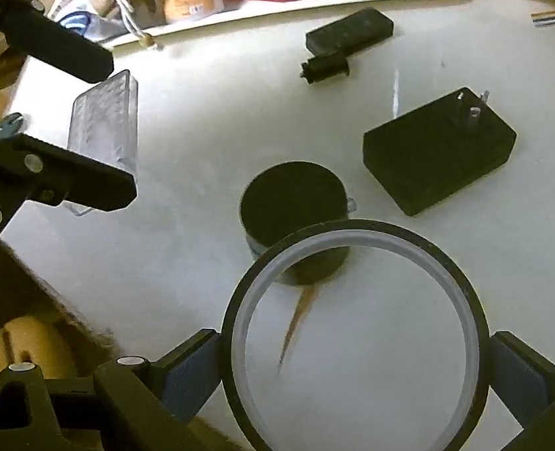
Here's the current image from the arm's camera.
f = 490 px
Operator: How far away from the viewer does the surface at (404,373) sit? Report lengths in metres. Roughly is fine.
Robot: ~0.25 metres
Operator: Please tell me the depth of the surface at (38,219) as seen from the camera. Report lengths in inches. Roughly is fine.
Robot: ~13 inches
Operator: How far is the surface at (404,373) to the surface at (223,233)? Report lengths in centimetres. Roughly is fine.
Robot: ~14 centimetres
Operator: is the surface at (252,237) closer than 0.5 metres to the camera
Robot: yes
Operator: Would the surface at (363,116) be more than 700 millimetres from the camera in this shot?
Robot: no
